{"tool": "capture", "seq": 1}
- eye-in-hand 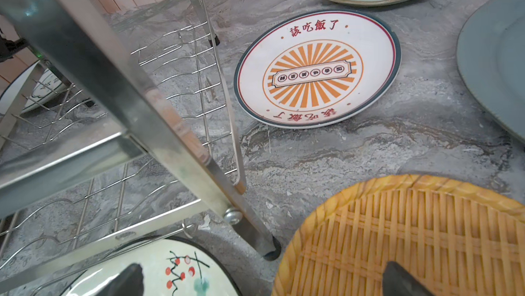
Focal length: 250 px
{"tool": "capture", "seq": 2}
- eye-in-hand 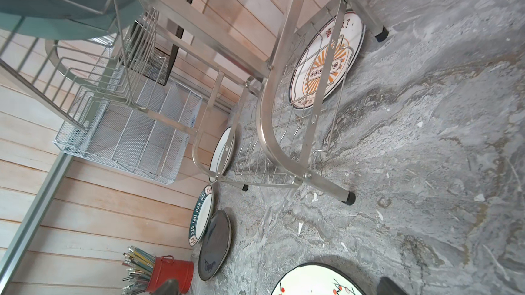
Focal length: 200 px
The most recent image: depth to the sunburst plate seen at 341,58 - 353 mm.
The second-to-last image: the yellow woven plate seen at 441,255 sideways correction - 110 mm to the right.
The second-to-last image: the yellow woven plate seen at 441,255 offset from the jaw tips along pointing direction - 40 mm.
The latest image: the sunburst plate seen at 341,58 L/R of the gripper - Right.
